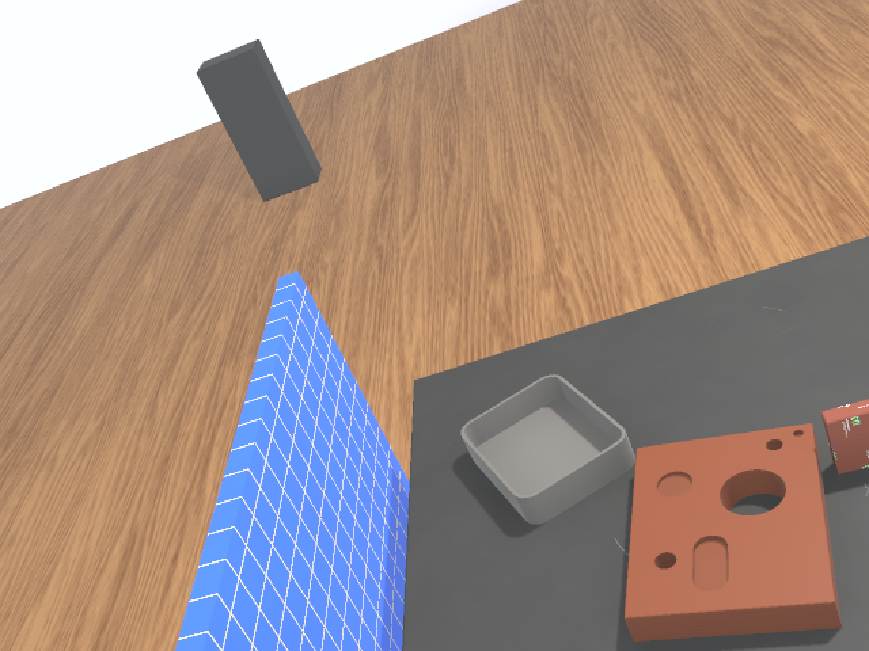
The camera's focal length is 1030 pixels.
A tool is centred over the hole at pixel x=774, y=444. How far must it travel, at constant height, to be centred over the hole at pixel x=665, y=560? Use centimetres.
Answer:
12 centimeters
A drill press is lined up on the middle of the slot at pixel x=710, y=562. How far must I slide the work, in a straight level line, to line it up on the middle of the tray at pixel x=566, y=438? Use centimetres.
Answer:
20 centimeters
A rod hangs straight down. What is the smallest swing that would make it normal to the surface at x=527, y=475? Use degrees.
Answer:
0 degrees
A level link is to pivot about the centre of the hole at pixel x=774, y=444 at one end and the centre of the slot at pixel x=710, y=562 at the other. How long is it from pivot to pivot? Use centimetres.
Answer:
11 centimeters
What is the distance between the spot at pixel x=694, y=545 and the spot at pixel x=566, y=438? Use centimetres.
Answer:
19 centimeters
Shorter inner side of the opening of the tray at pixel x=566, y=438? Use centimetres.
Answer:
9 centimeters
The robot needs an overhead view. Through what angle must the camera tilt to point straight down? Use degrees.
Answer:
61 degrees
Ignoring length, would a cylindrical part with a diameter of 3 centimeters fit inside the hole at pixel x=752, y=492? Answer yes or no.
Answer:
yes
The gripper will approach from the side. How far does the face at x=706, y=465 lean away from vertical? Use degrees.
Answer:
90 degrees
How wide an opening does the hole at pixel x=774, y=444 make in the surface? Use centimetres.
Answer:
1 centimeter
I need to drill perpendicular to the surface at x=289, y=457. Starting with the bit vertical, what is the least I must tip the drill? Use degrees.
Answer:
90 degrees
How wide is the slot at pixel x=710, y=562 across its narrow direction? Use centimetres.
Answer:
2 centimeters
